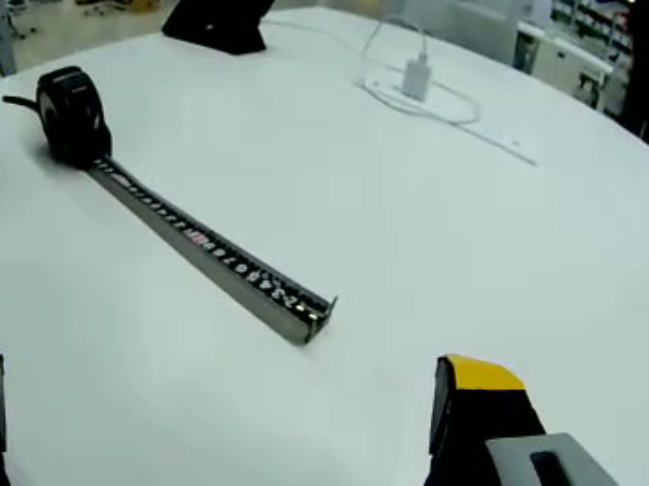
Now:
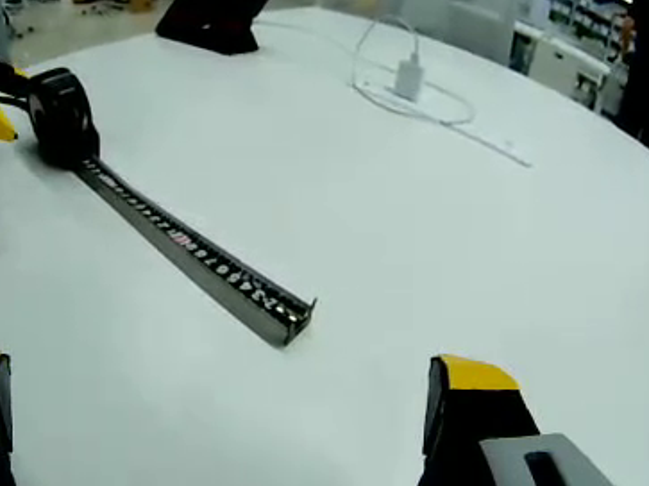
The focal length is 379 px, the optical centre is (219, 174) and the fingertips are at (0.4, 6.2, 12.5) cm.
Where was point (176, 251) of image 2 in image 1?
[192, 250]
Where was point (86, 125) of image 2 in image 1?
[98, 124]
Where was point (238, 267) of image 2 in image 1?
[257, 265]
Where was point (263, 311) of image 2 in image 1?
[284, 310]
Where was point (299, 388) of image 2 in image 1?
[314, 387]
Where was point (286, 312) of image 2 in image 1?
[307, 310]
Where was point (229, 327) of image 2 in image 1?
[247, 326]
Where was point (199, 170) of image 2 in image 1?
[212, 169]
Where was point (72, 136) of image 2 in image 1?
[84, 135]
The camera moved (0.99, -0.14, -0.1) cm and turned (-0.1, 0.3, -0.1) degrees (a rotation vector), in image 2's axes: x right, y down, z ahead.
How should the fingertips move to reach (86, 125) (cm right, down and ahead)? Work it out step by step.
Match in image 1: (98, 124)
Lens distortion: too large to triangulate
Depth by eye ≈ 33.0 cm
Right of the camera ≈ -12.2 cm
Down from the camera ≈ -4.5 cm
Offset = (right, down, depth) - fingertips = (-12.2, -4.5, 33.0) - (0.4, 6.2, 12.5) = (-12.6, -10.7, 20.5) cm
Between the fingers? no
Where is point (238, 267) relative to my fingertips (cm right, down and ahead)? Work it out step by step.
Match in image 1: (257, 265)
Lens distortion: small
With the camera's turn undone = (257, 265) rotated by (0.1, -0.3, 0.1) degrees = (255, 264)
Disparity in x = 255 - 238 = 17 px
Pixels from centre = 255 - 219 = 36 px
Depth = (focal length · move right - pixels from centre · move ahead) / disparity = (379 · 0.99 - 36 · (-0.1)) / 17 = (375.21 - (-3.6)) / 17 = 378.81 / 17 = 22.3 cm
Right of the camera = (x - centre x) · depth / focal length = (238 - 219) · 22.3 / 379 = 1.1 cm
Down from the camera = (y - centre y) · depth / focal length = (267 - 174) · 22.3 / 379 = 5.5 cm
Offset = (right, down, depth) - fingertips = (1.1, 5.5, 22.3) - (0.4, 6.2, 12.5) = (0.7, -0.7, 9.8) cm
Between the fingers? no
